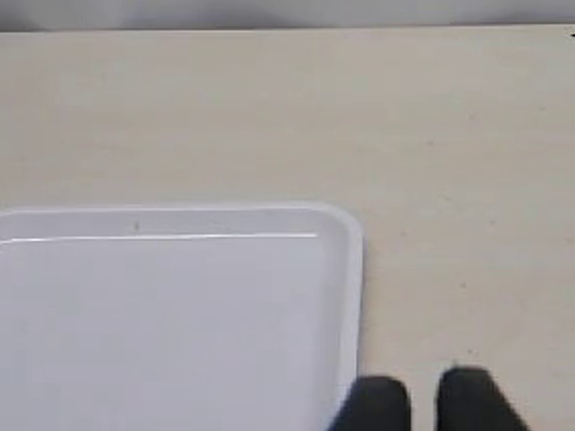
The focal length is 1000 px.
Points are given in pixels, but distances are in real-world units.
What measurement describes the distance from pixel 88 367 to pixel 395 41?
0.355 m

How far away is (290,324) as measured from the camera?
0.448 meters

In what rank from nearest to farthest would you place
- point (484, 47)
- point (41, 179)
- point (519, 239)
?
point (519, 239), point (41, 179), point (484, 47)

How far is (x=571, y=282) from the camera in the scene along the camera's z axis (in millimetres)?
455

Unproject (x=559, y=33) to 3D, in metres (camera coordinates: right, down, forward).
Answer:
(0.190, -0.127, 0.683)

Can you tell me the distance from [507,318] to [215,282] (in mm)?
139

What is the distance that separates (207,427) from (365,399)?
0.303 m

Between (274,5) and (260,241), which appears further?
(274,5)

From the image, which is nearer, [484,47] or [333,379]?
[333,379]

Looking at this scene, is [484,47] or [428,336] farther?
[484,47]

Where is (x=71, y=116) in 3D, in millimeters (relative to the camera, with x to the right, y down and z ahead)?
(-131, -61, 630)

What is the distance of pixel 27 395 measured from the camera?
42.5 cm

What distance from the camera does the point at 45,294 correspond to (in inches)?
18.96

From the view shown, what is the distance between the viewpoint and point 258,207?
51.1 centimetres

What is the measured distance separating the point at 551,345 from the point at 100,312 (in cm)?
20.4

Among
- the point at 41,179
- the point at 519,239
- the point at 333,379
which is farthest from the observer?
the point at 41,179

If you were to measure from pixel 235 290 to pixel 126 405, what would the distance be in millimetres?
82

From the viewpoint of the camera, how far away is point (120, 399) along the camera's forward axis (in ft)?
1.373

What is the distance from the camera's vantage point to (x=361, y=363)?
421 millimetres

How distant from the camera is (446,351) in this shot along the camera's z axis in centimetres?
42.3

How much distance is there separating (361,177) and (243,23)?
22.2 cm

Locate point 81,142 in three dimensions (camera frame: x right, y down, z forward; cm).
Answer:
(-12.0, -4.3, 60.2)

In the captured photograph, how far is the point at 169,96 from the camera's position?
645 millimetres
